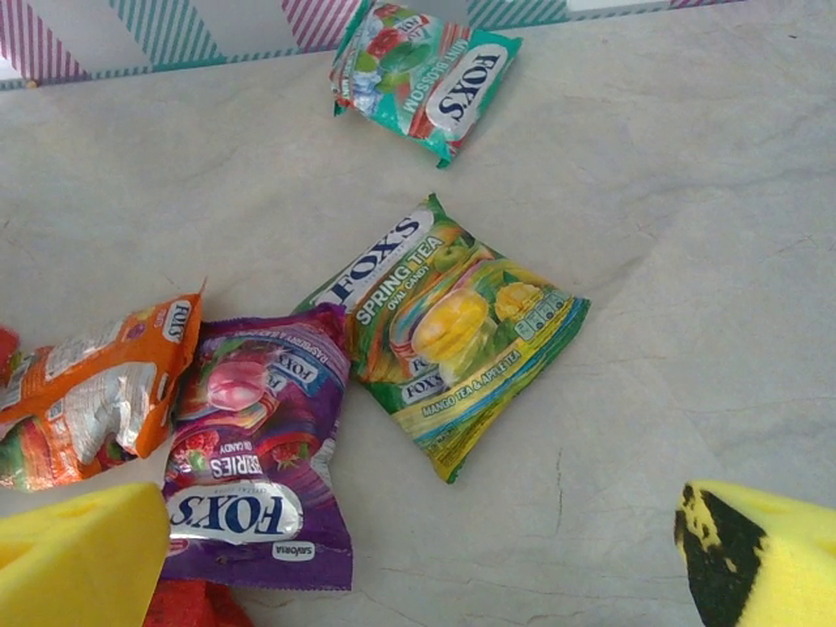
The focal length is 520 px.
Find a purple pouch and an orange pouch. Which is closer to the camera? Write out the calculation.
Purple pouch: pixel (254, 512), depth ≈ 27.4 cm
Orange pouch: pixel (85, 401), depth ≈ 30.5 cm
Compare the depths: 27.4 < 30.5
Closer: purple pouch
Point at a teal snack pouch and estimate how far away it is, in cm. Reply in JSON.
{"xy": [422, 75], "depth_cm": 40.1}
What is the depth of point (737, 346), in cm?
29.8
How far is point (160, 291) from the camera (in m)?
0.405
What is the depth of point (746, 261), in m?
0.320
